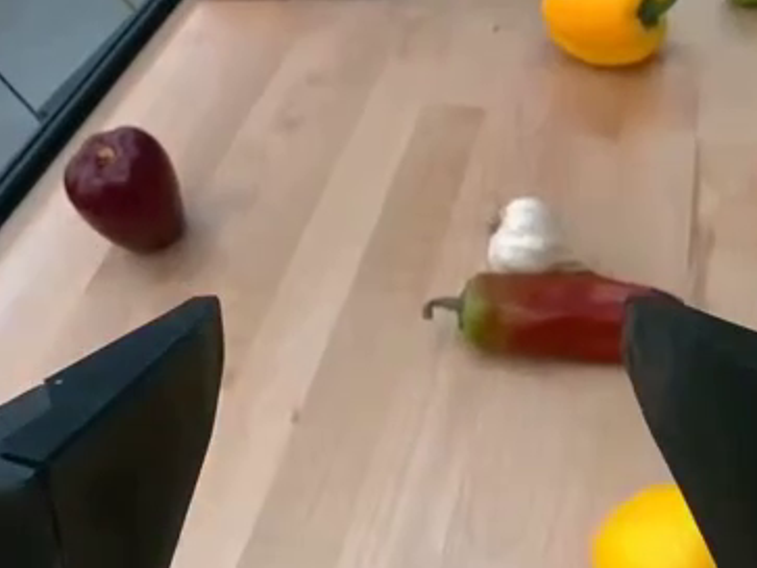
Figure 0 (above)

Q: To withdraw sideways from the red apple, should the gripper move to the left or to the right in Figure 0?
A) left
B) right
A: B) right
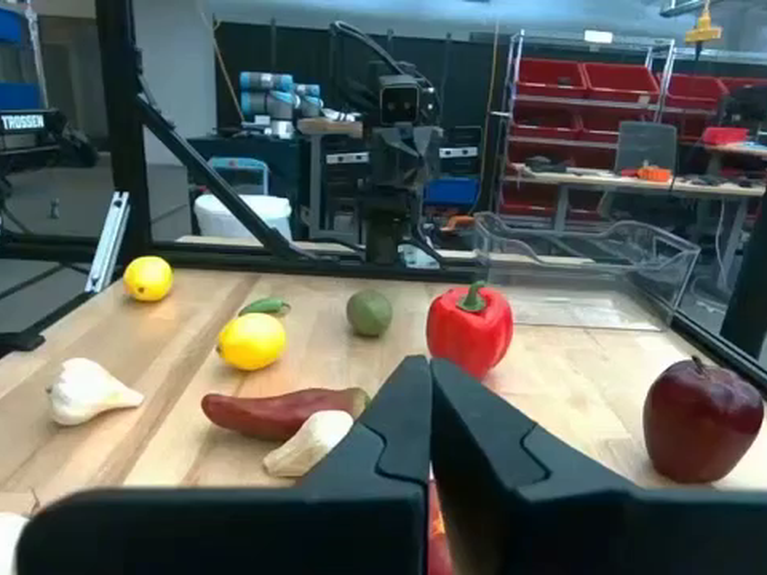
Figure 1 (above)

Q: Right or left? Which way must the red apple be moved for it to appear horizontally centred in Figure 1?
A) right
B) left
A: B) left
